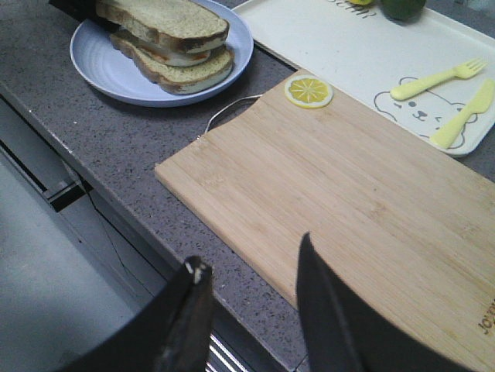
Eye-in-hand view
required lateral move for the blue plate at column 112, row 73:
left
forward end effector travel left to the sandwich at column 174, row 39:
35.2 centimetres
axial distance tip to the blue plate at column 112, row 73:
39.8 centimetres
TCP lateral offset to the sandwich at column 174, row 39:
8.4 centimetres left
